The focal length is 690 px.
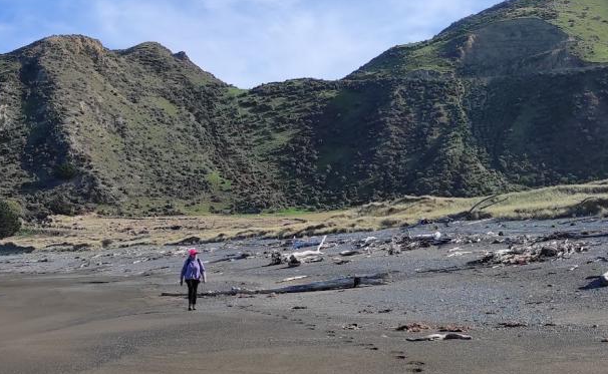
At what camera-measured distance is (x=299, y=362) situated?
26.5ft

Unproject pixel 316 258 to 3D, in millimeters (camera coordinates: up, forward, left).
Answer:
(-2390, 23342, -358)

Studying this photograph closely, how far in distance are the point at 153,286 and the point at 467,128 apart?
61.3m

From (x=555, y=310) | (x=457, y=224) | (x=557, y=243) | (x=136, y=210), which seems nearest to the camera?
(x=555, y=310)

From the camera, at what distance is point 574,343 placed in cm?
837

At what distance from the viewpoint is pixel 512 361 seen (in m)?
7.65

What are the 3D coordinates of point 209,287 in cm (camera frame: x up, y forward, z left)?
(-270, 1838, 255)

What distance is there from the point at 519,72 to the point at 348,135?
2126 cm

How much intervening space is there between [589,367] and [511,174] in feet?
209

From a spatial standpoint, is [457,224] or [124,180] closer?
[457,224]

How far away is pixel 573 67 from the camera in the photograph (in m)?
82.5

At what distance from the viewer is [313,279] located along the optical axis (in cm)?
1824

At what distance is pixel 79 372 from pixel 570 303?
24.6ft

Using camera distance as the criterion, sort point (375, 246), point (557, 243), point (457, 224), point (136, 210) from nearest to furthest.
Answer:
point (557, 243)
point (375, 246)
point (457, 224)
point (136, 210)

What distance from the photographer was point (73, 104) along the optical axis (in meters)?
73.4

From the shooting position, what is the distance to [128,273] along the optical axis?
25.7 metres

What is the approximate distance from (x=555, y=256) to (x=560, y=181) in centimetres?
5260

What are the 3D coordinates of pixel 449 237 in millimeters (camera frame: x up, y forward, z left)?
(-1767, 24612, -4783)

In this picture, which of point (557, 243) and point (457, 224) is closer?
point (557, 243)

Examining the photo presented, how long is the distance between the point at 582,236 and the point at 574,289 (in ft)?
30.7

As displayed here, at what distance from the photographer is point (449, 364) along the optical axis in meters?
7.71

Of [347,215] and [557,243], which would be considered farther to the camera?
[347,215]

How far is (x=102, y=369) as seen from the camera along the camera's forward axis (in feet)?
26.5
